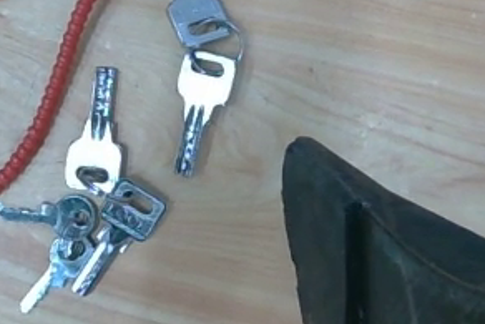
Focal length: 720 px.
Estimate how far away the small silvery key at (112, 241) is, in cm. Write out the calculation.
Real span ~ 3.9 cm
Edge pixels: (81, 294), (143, 190)
Span in pixels = sqrt((143 - 81)**2 + (294 - 190)**2) = 121 px
Distance from the camera = focal length * real span / span in pixels = 720 * 3.9 / 121 = 23.2 cm
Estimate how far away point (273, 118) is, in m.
0.227
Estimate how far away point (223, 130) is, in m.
0.229
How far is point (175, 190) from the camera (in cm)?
22.9
